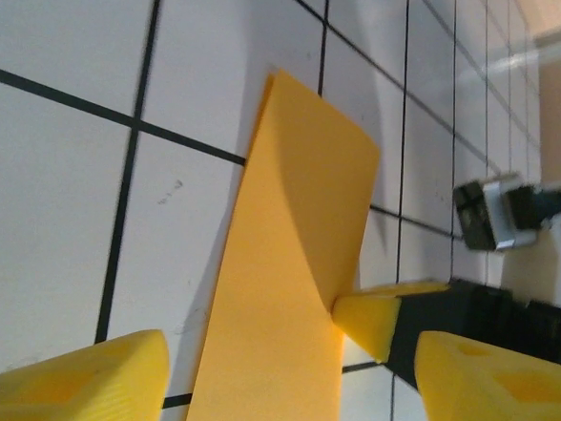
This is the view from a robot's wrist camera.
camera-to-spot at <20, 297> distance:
11.0 centimeters.
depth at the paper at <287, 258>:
18.9 centimeters.
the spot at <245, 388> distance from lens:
16.6 centimeters.
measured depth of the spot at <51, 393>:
7.2 centimeters.
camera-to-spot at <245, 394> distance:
16.5 centimeters.
